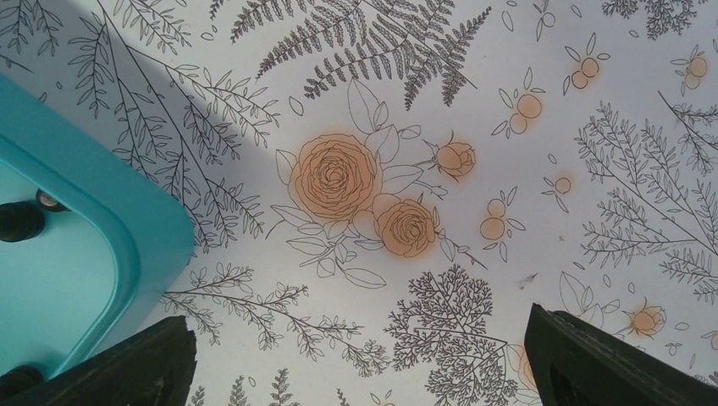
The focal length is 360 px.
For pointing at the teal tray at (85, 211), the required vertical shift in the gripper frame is up.
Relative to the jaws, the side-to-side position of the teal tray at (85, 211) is 0.08m left.
